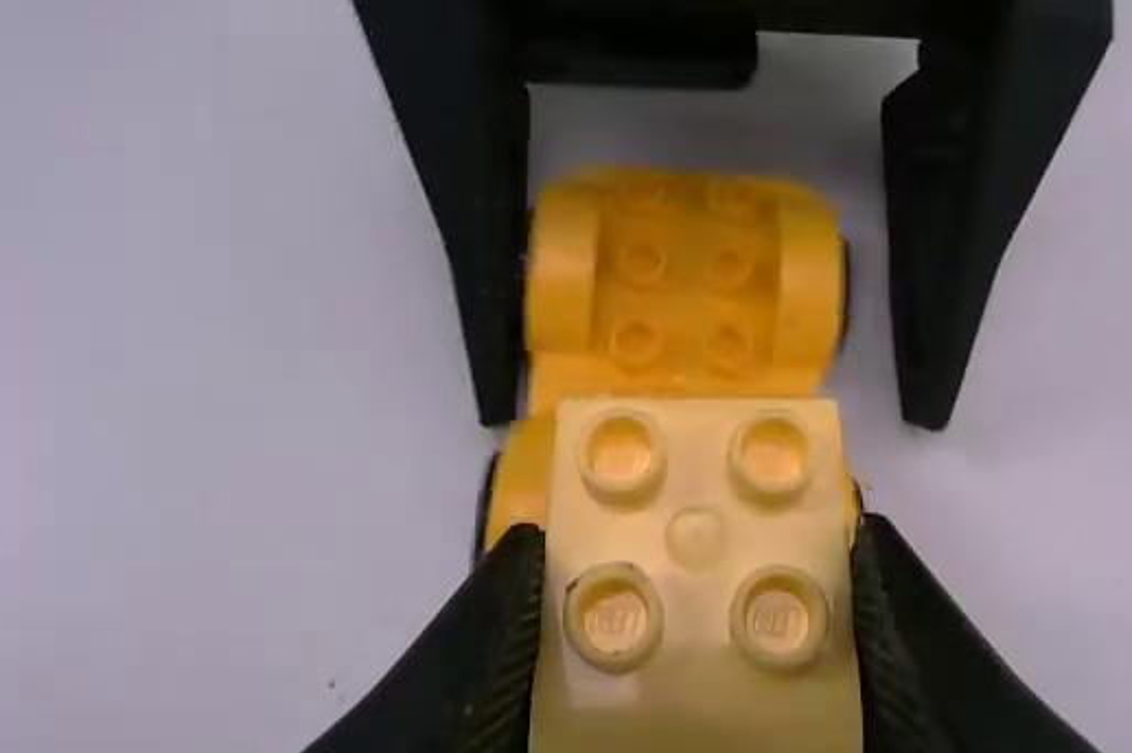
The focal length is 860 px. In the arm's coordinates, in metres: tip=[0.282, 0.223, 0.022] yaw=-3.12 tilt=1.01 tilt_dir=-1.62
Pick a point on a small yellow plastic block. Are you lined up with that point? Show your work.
Small yellow plastic block: pixel (697, 644)
Where the gripper would land, going straight down: (694, 570)
Gap right in the image: about 0.000 m
Gap up in the image: about -0.009 m
Image right, in the arm's axes = (cos(yaw), sin(yaw)) = (cos(-3.12), sin(-3.12)) = (-1.000, -0.022)
Image up, in the arm's axes = (-sin(yaw), cos(yaw)) = (0.022, -1.000)
Move = gap right * image right + gap up * image up = 0.000 * (-1.000, -0.022) + (-0.009) * (0.022, -1.000) = (0.000, 0.009) m
New position = tip + move = (0.282, 0.223) + (0.000, 0.009) = (0.282, 0.232) m
Distance to move = sqrt(0.000^2 + 0.009^2) = 0.009 m
Lined up (within 0.02 m)? 0.009 < 0.02, so yes
